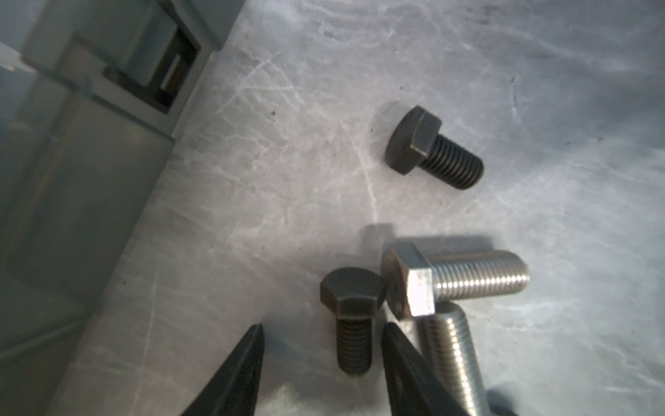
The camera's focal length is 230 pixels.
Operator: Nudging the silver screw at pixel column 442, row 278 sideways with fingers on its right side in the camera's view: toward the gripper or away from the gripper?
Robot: Toward the gripper
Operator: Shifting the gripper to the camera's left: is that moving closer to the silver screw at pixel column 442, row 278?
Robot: No
